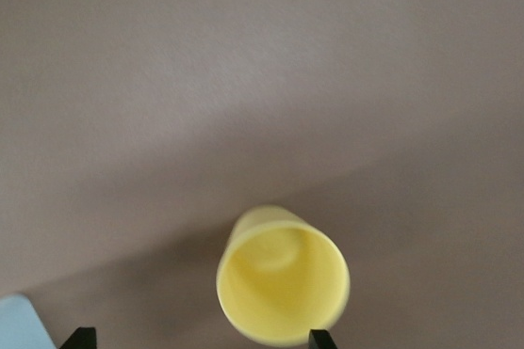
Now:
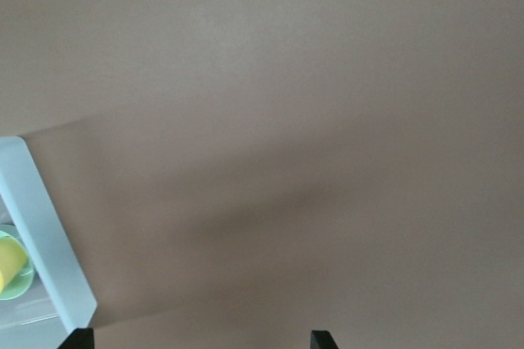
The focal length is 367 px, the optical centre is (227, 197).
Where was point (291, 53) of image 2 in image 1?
[504, 113]
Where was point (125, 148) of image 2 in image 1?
[212, 295]
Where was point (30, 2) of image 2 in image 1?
[31, 66]
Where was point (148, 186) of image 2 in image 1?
out of view
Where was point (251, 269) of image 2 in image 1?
out of view
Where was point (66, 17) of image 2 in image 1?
[98, 86]
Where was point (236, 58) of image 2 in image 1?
[406, 131]
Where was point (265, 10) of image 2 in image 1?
[459, 44]
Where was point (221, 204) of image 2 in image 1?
out of view
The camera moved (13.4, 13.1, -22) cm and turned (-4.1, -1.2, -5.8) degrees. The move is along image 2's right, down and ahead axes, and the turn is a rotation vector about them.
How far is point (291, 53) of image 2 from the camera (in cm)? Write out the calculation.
In image 1: (504, 113)
Lens distortion: small
Corrected for the turn = (504, 113) rotated by (4.1, 1.2, 5.8) degrees = (530, 113)
Disparity in x = 530 − 291 = 239 px
Pixels from centre = 530 − 227 = 303 px
Depth = (focal length × move right − pixels from centre × move ahead) / disparity = (367 × 13.4 − 303 × (-22)) / 239 = (4917.8 − (-6666)) / 239 = 11583.8 / 239 = 48.5 cm
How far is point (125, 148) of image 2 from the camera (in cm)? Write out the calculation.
In image 1: (212, 295)
Lens distortion: small
Corrected for the turn = (212, 295) rotated by (4.1, 1.2, 5.8) degrees = (212, 266)
Disparity in y = 266 − 148 = 118 px
Pixels from centre = 266 − 197 = 69 px
Depth = (focal length × move down − pixels from centre × move ahead) / disparity = (367 × 13.1 − 69 × (-22)) / 118 = (4807.7 − (-1518)) / 118 = 6325.7 / 118 = 53.6 cm
